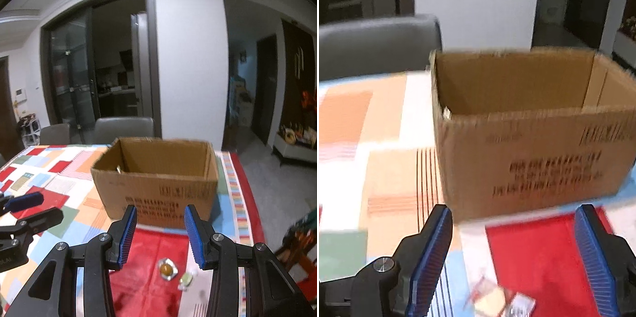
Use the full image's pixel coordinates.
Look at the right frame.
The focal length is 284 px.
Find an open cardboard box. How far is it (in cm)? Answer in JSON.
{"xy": [535, 143], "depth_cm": 26.3}
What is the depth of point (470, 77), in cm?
35.7
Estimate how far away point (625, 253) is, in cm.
8.5
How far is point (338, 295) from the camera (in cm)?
6.4
